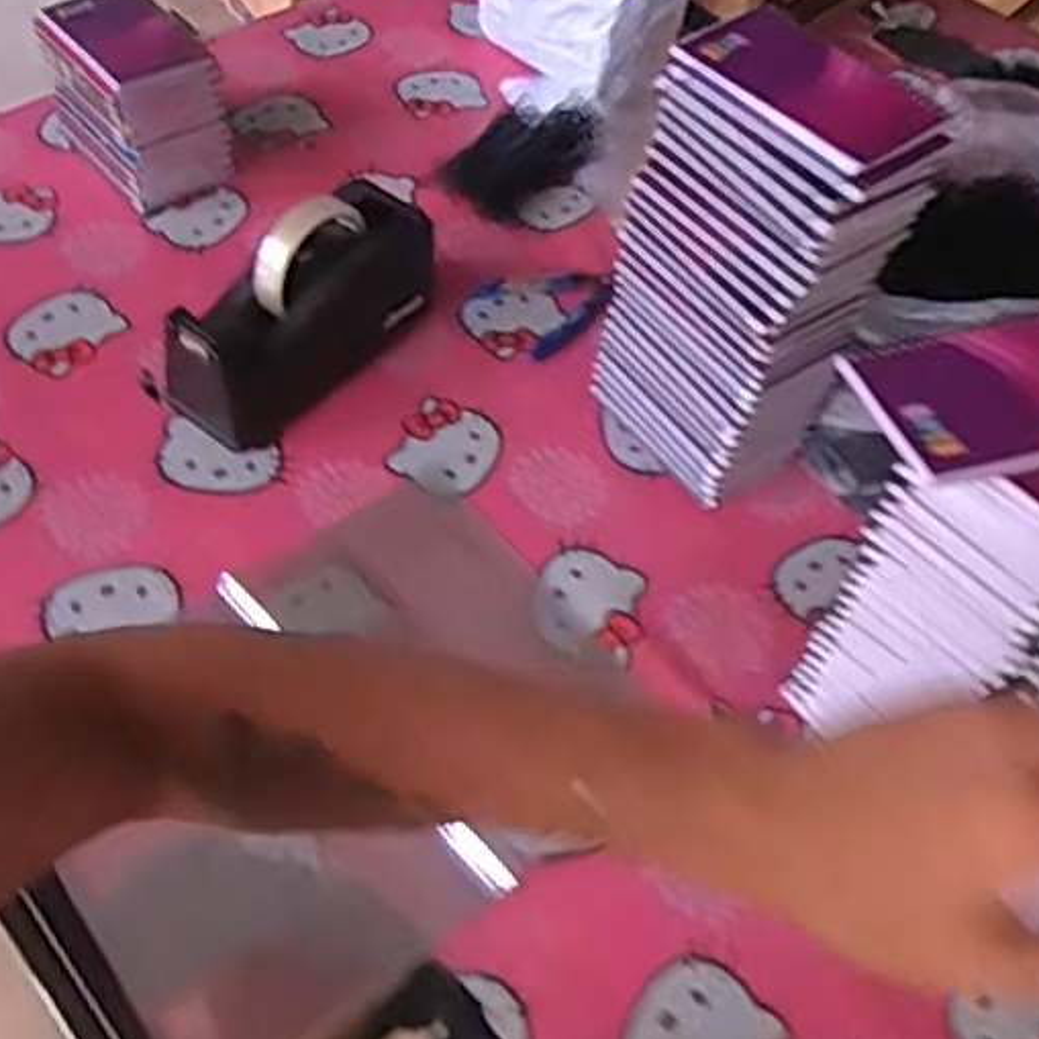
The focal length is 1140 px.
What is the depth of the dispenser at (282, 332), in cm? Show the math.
Edge pixels: (175, 414), (416, 205)
Physical span ≈ 22.2 cm
Span in pixels = √((416 - 175)² + (414 - 205)²) = 319 px
Depth = focal length × physical span / span in pixels = 1140 × 22.2 / 319 = 79.3 cm
